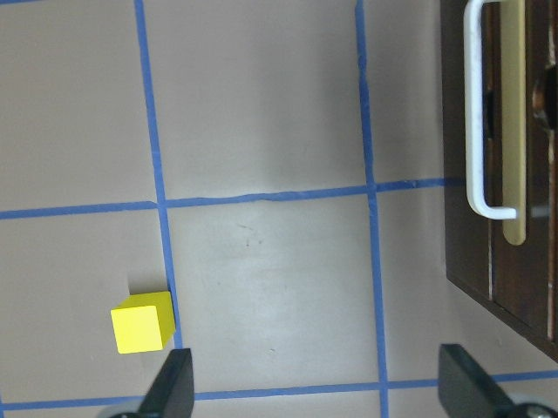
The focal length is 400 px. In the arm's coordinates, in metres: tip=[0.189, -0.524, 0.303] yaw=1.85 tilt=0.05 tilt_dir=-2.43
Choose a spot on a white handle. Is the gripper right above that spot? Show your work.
White handle: at (472, 22)
Where the gripper would land: (300, 241)
Offset right in the picture ~ 0.123 m
Offset up in the picture ~ 0.180 m
Picture right, in the arm's axes = (cos(yaw), sin(yaw)) = (cos(1.85), sin(1.85)) = (-0.276, 0.961)
Picture up, in the arm's axes = (-sin(yaw), cos(yaw)) = (-0.961, -0.276)
Move = offset right * picture right + offset up * picture up = 0.123 * (-0.276, 0.961) + 0.180 * (-0.961, -0.276) = (-0.207, 0.069) m
New position = tip + move = (0.189, -0.524) + (-0.207, 0.069) = (-0.018, -0.455) m
Length of the move = sqrt((-0.207)**2 + 0.069**2) = 0.218 m
Lined up (within 0.02 m)? 0.218 >= 0.02, so no
